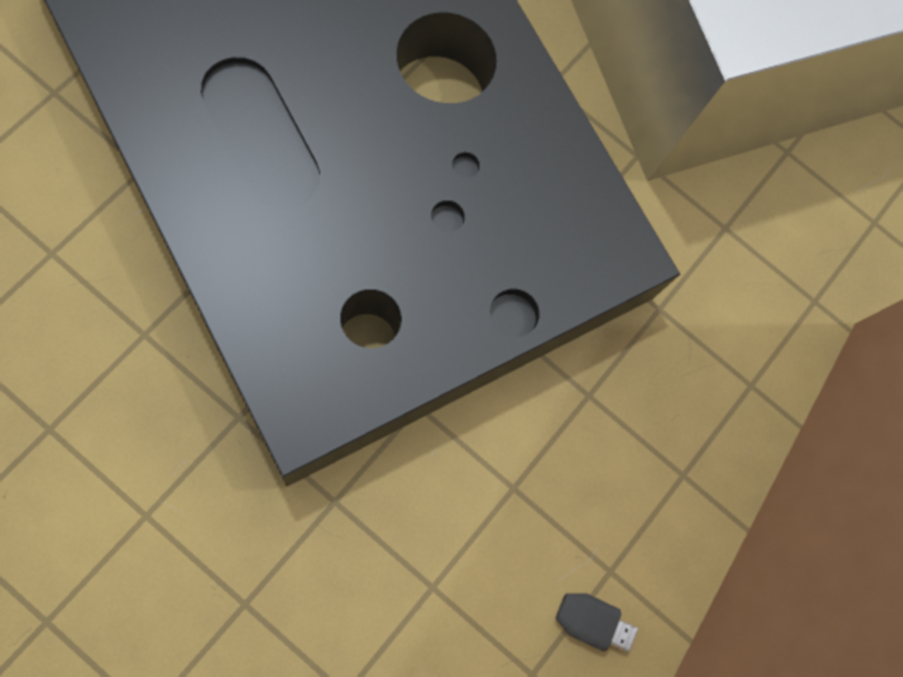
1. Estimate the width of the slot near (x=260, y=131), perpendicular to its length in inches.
0.9
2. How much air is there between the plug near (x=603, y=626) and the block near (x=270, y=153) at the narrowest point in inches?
2.8
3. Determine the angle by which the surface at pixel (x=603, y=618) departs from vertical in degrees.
89
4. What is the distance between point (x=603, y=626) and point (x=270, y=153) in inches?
7.2
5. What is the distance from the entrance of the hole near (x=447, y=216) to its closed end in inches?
0.2
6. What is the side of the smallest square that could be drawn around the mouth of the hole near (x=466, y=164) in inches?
0.4
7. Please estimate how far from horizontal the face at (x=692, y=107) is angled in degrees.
90
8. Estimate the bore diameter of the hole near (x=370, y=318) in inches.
0.7
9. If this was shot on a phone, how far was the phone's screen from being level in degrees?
16
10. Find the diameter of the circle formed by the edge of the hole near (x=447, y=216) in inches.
0.4
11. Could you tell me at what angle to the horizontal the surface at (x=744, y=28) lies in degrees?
0
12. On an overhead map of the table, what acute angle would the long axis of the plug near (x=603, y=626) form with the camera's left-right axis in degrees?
25
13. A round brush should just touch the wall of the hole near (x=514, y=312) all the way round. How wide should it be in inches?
0.6
